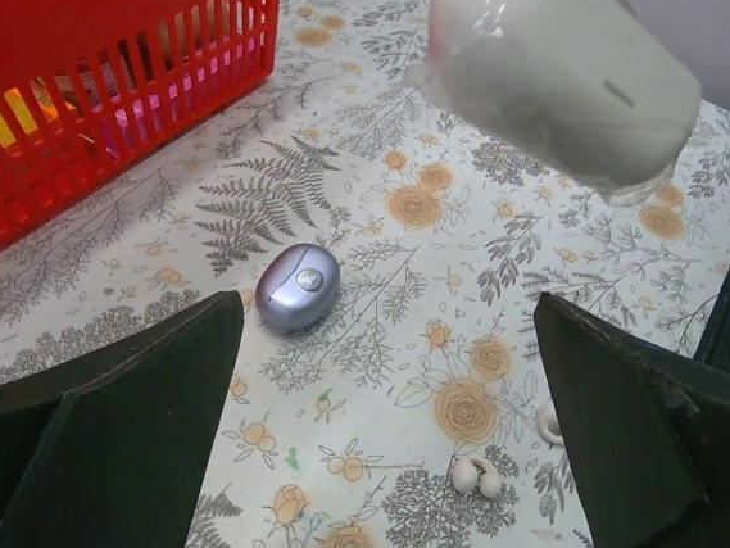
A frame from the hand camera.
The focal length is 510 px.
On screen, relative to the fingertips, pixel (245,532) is lower.
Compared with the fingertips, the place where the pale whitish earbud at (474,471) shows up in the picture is lower.
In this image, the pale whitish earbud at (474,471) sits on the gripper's right.
